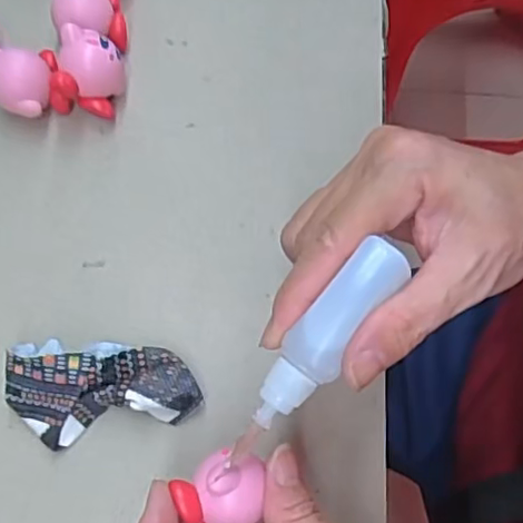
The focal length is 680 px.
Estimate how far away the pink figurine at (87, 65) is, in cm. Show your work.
Edge pixels: (91, 30), (91, 114)
Physical size: about 4.0 cm
Apparent size = 114 - 30 = 84 px
Depth = focal length * physical size / apparent size = 680 * 4.0 / 84 = 32.4 cm
